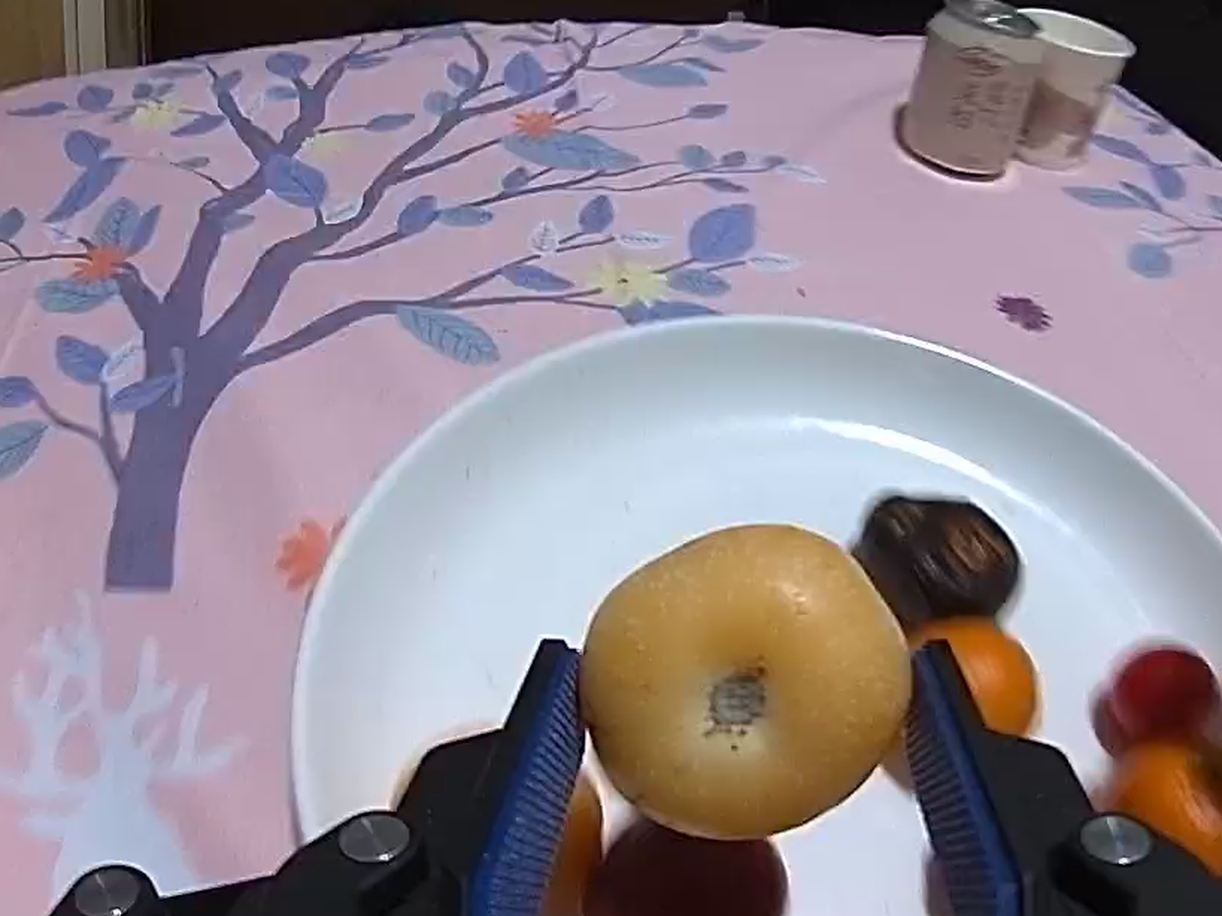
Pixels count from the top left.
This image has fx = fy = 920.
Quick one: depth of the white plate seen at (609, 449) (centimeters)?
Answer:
The camera sees the white plate seen at (609, 449) at a depth of 26.6 centimeters.
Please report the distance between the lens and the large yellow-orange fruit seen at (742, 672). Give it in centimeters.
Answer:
From the viewpoint of this photo, the large yellow-orange fruit seen at (742, 672) is 10.7 centimeters away.
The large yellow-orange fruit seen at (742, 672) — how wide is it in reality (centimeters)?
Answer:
To fit around the large yellow-orange fruit seen at (742, 672), the fingers should spread 4.1 centimeters.
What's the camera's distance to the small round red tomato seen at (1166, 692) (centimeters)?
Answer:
The z-distance from the camera to the small round red tomato seen at (1166, 692) is 21.5 centimeters.
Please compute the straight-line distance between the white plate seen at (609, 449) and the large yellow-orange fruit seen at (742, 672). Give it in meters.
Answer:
The white plate seen at (609, 449) and the large yellow-orange fruit seen at (742, 672) sit about 0.166 meters from each other.
